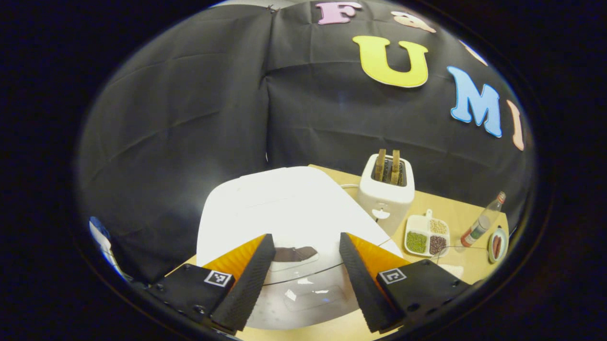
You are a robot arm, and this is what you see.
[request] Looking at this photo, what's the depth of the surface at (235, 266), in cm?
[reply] The camera is 8 cm from the surface at (235, 266).
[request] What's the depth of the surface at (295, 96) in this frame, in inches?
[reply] Estimated at 26 in.
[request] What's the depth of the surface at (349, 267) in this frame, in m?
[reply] Estimated at 0.09 m.
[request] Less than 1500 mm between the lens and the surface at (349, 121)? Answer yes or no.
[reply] Yes.
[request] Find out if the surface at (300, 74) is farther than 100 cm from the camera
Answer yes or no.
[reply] No.
